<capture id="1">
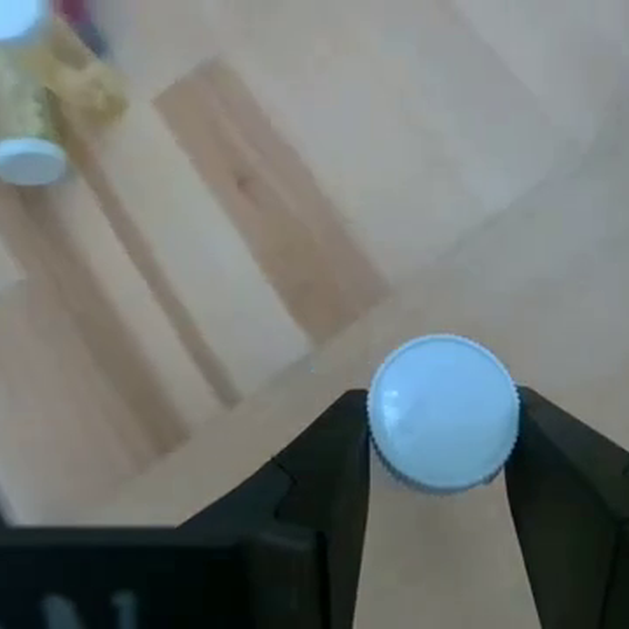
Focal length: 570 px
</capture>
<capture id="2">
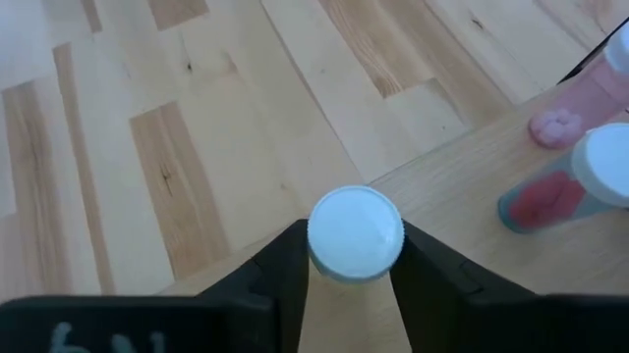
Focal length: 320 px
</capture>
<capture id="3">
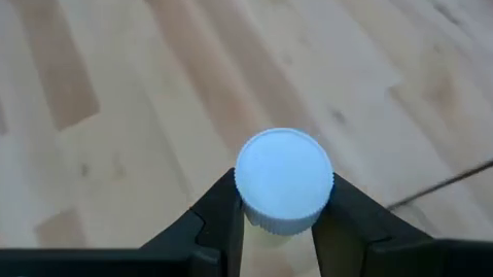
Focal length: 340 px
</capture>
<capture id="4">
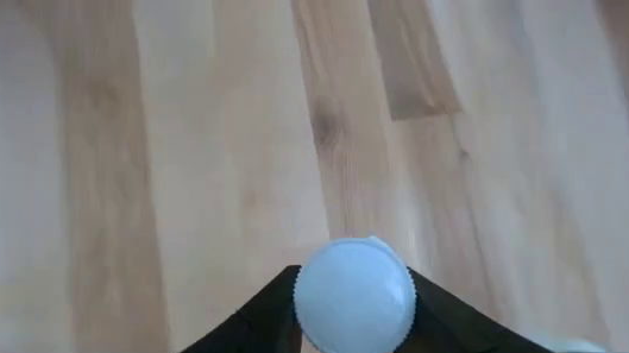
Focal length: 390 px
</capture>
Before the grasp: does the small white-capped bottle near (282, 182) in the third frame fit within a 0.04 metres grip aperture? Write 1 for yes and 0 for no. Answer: 1
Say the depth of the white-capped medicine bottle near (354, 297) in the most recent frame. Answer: The range from the camera to the white-capped medicine bottle near (354, 297) in the most recent frame is 0.091 metres.
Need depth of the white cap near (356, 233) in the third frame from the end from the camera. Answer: From where the picture was taken, the white cap near (356, 233) in the third frame from the end is about 0.090 metres away.
